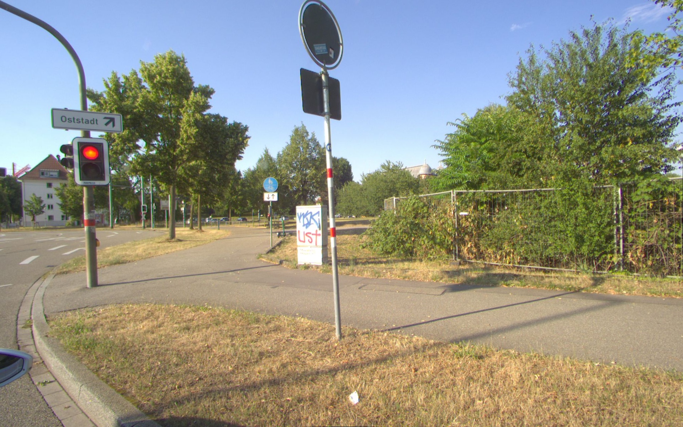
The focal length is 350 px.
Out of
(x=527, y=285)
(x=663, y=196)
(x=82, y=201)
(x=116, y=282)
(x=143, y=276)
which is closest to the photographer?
(x=527, y=285)

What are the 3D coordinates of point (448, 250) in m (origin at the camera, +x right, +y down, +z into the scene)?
(2.95, 0.82, 9.68)

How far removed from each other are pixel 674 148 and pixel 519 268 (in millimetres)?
4022

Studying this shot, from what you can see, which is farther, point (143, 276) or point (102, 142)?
point (102, 142)

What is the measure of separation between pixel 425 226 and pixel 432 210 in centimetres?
68

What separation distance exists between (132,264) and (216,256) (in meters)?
2.57

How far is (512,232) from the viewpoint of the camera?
8.54 metres

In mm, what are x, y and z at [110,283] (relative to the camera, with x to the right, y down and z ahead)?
(-5375, 1413, 8120)

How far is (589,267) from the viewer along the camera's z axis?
7.66 m

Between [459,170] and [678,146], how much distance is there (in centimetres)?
484

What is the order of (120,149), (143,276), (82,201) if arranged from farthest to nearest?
(82,201) > (120,149) > (143,276)

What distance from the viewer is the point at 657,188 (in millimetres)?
6555

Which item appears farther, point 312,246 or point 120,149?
point 120,149

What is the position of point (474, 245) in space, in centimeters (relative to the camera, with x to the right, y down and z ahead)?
(348, 63, 915)

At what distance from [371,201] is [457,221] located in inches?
2047

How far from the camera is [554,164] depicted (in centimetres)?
773

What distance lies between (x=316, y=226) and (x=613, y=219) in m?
6.53

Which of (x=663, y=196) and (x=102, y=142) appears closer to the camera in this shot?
(x=663, y=196)

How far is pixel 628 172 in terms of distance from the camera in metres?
7.16

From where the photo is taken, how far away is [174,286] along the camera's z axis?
740cm

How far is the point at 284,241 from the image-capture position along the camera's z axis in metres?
16.2

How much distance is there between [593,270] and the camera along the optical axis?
746 cm

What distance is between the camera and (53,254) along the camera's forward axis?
1499 centimetres
